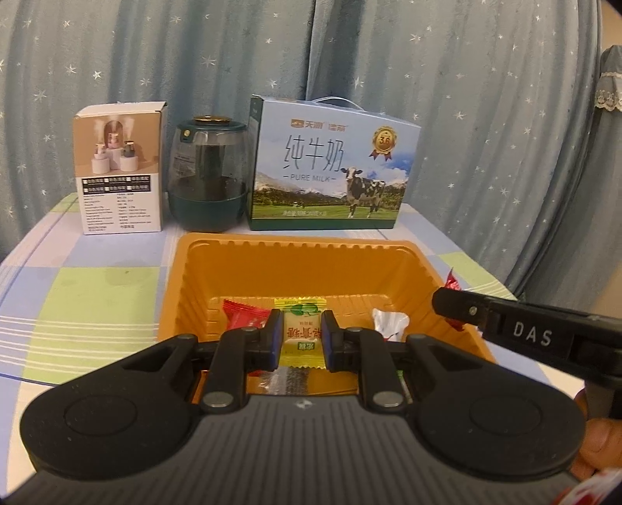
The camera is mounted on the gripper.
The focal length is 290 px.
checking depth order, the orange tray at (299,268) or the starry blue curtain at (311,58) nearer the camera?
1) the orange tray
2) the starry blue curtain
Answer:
1)
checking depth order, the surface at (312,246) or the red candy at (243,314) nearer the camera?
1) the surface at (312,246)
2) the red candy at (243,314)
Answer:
2)
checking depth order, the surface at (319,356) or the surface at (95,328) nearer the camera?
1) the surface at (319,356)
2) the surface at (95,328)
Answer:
1)
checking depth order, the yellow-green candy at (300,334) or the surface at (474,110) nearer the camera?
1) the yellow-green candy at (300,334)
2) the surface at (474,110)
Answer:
1)
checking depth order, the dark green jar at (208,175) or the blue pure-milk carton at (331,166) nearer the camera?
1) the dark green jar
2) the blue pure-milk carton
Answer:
1)
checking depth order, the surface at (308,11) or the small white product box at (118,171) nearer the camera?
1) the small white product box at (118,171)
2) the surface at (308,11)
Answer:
1)
